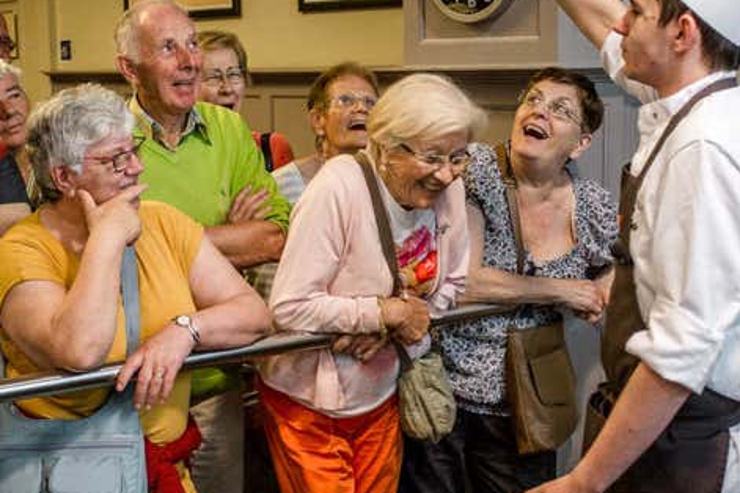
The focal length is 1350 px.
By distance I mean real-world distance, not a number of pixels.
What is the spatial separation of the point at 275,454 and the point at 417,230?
1.79 feet

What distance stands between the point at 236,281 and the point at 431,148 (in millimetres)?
462

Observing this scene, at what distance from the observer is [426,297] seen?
2.84m

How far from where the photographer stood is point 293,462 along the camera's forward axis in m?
2.73

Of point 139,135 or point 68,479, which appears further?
point 139,135

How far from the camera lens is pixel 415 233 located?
277 cm

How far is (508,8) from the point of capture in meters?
3.62

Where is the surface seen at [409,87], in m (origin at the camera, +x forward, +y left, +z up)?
(2.67, -0.08, 0.32)

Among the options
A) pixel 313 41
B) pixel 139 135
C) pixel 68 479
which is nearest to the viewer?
pixel 68 479

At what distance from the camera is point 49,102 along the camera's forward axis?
2.46 m

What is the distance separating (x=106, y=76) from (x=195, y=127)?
11.0 feet

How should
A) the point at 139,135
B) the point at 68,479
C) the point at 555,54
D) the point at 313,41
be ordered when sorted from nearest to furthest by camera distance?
the point at 68,479, the point at 139,135, the point at 555,54, the point at 313,41

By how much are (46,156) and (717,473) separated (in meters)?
1.28

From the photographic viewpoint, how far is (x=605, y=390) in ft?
7.06

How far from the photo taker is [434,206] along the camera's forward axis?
2829 mm

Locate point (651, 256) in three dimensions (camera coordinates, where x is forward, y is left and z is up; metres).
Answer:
(1.92, -0.40, -0.01)

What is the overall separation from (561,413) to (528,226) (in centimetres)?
44

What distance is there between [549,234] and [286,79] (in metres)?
2.50

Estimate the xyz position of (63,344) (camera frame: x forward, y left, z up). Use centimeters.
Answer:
(223, 51, -16)

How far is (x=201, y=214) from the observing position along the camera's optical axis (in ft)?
10.4

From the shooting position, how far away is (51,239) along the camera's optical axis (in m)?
2.43

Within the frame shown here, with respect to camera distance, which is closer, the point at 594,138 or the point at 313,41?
the point at 594,138

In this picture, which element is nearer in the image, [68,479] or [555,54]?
[68,479]
